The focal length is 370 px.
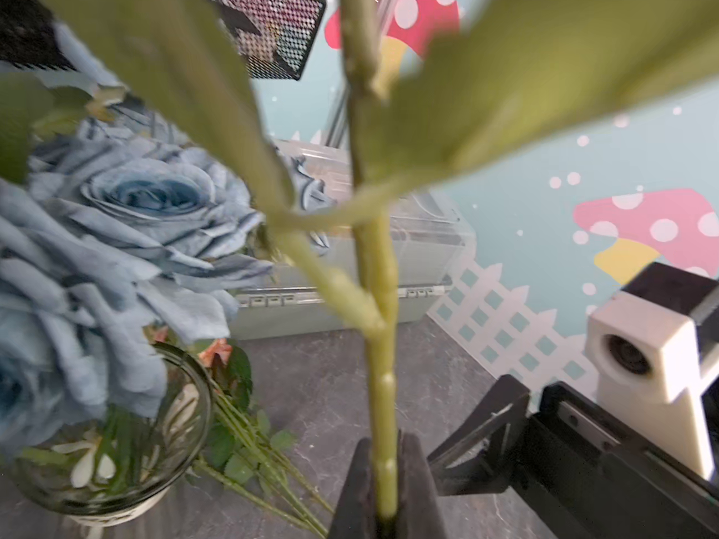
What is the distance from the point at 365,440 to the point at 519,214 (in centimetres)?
61.7

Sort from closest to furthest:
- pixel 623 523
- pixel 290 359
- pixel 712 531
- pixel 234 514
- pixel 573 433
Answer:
pixel 712 531 < pixel 623 523 < pixel 573 433 < pixel 234 514 < pixel 290 359

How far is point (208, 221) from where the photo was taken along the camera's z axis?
0.540 feet

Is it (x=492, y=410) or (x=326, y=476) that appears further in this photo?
(x=326, y=476)

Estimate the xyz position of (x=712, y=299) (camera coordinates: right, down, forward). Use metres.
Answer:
(0.139, 0.011, 0.137)

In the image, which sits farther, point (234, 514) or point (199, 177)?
point (234, 514)

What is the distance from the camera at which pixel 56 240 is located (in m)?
0.11

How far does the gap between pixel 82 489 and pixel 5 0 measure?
0.25 m

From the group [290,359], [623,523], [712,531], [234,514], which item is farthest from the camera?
[290,359]

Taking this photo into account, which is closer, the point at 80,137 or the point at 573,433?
the point at 80,137

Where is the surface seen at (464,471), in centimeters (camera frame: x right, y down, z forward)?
(5.8, 10.3, 20.4)

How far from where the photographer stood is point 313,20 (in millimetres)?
367

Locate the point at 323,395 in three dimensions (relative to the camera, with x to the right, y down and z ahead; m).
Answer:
(-0.049, 0.166, 0.539)

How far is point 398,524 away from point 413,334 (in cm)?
63.7

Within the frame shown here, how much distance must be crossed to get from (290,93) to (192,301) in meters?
0.59

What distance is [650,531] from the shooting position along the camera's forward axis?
0.548 feet

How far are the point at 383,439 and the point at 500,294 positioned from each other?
2.218ft

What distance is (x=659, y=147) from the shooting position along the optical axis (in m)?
0.48

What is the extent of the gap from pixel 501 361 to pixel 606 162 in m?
0.39

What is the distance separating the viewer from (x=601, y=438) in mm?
194

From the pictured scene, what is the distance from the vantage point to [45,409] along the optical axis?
0.407 feet

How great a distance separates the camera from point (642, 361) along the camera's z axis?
148 millimetres

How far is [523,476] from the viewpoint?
8.95 inches
